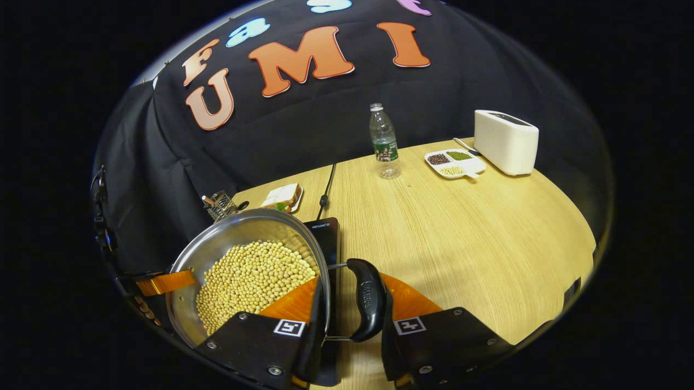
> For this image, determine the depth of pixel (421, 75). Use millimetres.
481 millimetres or so.
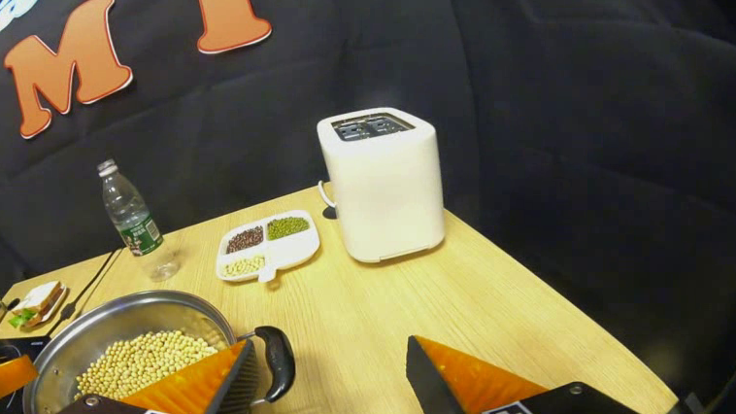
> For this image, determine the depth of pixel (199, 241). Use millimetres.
503 millimetres or so.
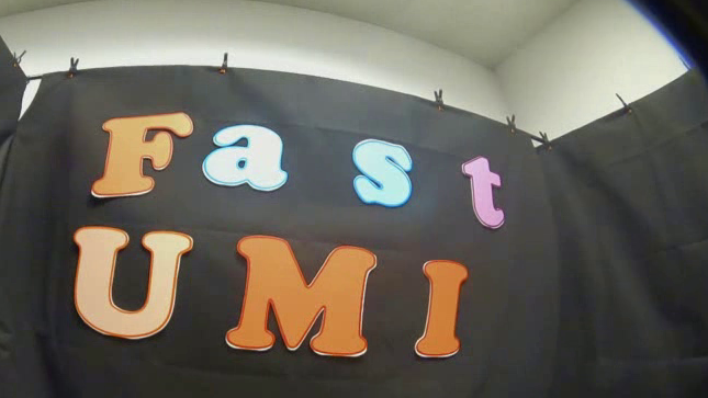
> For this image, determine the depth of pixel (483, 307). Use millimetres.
961 millimetres or so.
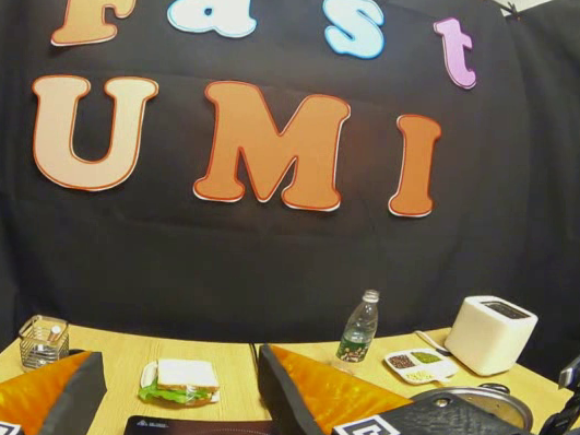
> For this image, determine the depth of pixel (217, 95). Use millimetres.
764 millimetres or so.
